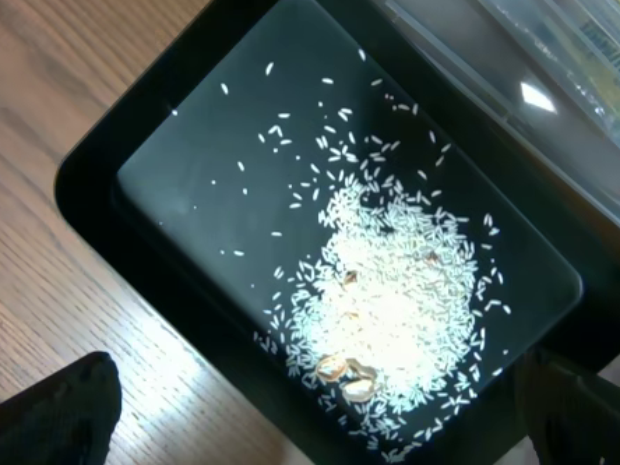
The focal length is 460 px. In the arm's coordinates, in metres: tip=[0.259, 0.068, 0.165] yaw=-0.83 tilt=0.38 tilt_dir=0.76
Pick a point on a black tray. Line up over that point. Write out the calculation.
Black tray: at (143, 158)
Spot straight below the gripper: (315, 249)
Gap right in the picture ~ -0.103 m
Gap up in the picture ~ 0.053 m
Picture right, in the arm's axes = (cos(yaw), sin(yaw)) = (cos(-0.83), sin(-0.83)) = (0.675, -0.738)
Picture up, in the arm's axes = (-sin(yaw), cos(yaw)) = (0.738, 0.675)
Move = gap right * picture right + gap up * picture up = -0.103 * (0.675, -0.738) + 0.053 * (0.738, 0.675) = (-0.030, 0.112) m
Target = tip + move = (0.259, 0.068) + (-0.030, 0.112) = (0.229, 0.180) m
Length of the move = sqrt((-0.030)**2 + 0.112**2) = 0.116 m
Lined up before the move (within 0.02 m)? 0.116 >= 0.02, so no
